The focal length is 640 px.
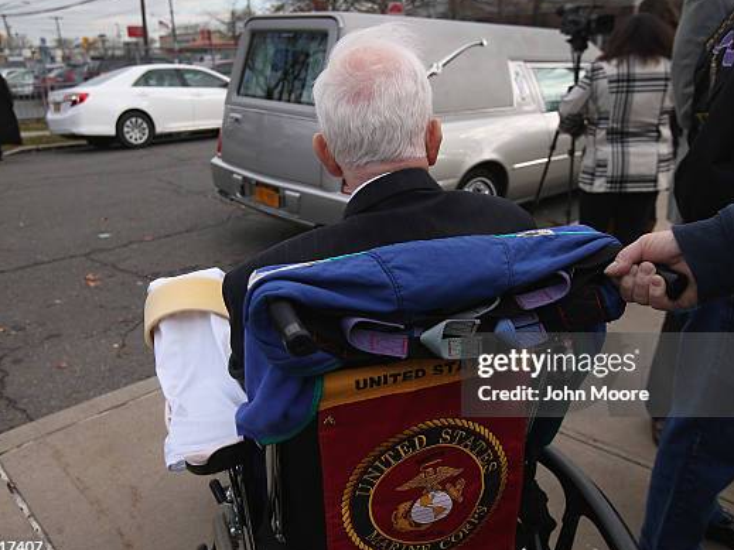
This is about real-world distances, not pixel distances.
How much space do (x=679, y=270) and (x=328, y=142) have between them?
73 centimetres

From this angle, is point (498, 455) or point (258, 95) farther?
point (258, 95)

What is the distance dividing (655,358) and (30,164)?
34.5ft

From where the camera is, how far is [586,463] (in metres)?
2.60

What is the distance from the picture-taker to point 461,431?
118 centimetres

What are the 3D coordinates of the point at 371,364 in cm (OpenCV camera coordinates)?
(1, 15, 105)

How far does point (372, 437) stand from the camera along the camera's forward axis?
1.11 m

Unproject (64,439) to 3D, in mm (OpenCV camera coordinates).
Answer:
(-1315, 714, 2821)

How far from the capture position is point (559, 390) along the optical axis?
51.5 inches

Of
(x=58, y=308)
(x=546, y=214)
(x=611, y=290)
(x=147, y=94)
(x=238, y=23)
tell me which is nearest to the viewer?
(x=611, y=290)

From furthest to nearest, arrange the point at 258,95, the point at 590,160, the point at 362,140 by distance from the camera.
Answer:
the point at 258,95 > the point at 590,160 > the point at 362,140

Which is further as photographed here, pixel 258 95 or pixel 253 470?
pixel 258 95

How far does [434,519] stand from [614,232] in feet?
9.22

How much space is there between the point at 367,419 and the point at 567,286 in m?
0.41

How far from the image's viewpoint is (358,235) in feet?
4.09

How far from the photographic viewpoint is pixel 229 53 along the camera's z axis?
4886 centimetres

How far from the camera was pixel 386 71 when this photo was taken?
4.37ft

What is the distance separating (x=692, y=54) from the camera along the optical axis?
87.1 inches

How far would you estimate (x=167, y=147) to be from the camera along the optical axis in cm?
1198

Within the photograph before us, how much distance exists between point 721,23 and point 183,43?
8316cm

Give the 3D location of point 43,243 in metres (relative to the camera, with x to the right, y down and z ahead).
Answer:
(-2.94, -0.28, 5.91)

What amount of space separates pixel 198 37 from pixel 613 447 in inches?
3118

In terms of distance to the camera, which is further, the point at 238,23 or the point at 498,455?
the point at 238,23
